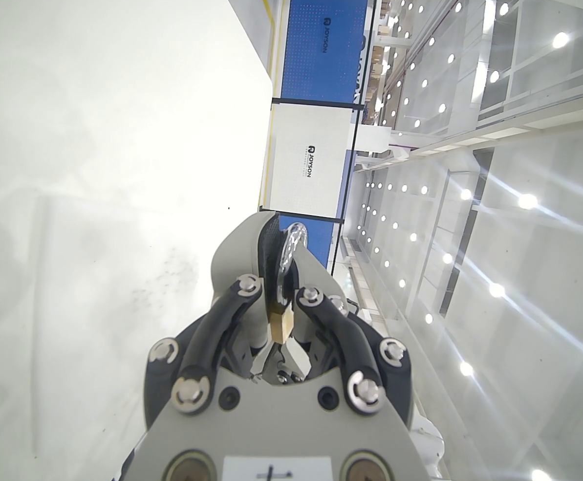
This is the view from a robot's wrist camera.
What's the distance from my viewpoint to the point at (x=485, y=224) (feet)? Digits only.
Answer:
26.0
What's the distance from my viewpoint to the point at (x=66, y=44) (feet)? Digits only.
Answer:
0.4
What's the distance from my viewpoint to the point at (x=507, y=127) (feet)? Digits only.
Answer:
20.9
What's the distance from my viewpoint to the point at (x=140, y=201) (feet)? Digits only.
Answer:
0.7
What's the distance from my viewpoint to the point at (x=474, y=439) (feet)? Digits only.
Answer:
21.7
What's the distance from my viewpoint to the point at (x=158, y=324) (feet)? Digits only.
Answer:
1.0
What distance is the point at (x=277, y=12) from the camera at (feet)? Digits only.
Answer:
8.4
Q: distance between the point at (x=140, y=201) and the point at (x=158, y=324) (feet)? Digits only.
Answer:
0.5
